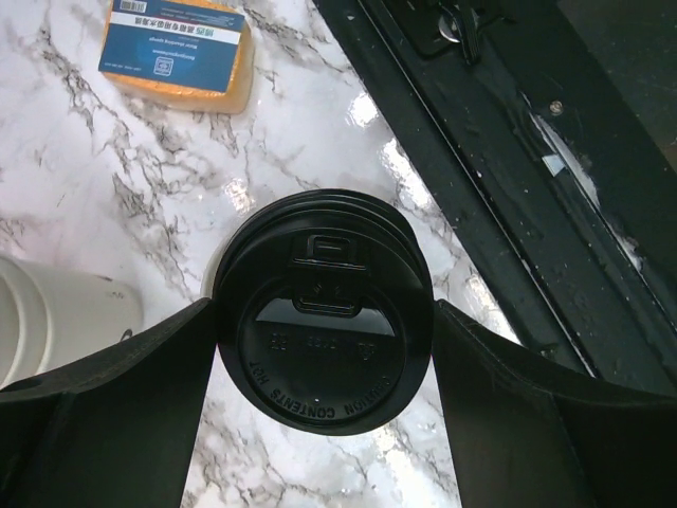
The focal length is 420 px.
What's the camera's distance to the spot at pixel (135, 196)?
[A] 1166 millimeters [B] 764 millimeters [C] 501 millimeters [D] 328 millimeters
D
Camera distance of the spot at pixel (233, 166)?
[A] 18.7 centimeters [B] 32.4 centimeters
B
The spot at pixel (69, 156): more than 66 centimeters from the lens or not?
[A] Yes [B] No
B
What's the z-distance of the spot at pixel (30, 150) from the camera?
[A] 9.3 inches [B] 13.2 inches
B
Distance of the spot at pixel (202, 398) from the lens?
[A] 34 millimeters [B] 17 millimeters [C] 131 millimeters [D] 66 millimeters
C
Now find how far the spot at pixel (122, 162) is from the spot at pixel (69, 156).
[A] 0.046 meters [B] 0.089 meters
A
